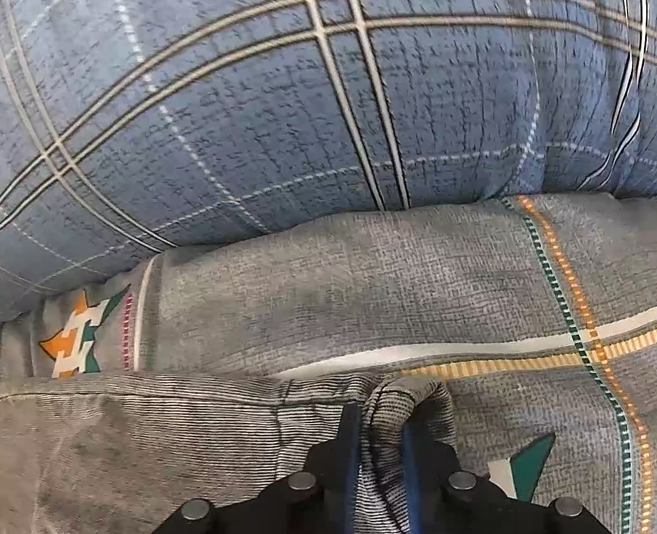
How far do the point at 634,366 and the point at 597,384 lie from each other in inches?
1.08

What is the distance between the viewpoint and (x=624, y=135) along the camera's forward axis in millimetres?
136

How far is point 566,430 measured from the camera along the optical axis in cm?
10.9

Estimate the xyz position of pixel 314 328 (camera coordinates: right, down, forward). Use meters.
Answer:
(-0.007, 0.029, 0.163)

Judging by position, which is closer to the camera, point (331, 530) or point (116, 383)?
point (331, 530)

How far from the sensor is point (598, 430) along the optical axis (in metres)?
0.10

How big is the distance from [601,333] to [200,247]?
23.4cm

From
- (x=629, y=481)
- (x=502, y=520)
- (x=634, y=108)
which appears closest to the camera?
(x=502, y=520)

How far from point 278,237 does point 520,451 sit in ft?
0.54

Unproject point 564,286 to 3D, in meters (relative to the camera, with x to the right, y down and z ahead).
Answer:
(0.120, 0.007, 0.149)

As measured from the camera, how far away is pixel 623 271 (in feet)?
0.47

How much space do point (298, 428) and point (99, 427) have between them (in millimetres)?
132

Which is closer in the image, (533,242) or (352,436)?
(352,436)

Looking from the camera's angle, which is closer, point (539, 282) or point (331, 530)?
point (331, 530)

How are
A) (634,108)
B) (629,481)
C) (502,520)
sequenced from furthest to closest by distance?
(634,108)
(629,481)
(502,520)

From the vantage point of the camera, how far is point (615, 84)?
0.369 ft

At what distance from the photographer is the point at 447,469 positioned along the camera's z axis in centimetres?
7.1

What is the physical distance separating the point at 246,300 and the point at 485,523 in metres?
0.15

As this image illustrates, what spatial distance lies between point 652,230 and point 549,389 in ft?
0.47

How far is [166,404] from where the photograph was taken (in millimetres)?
154

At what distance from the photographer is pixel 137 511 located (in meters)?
0.13

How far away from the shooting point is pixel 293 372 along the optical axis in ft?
0.50

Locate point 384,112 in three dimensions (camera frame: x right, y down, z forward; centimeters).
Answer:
(2.3, -6.9, 14.3)
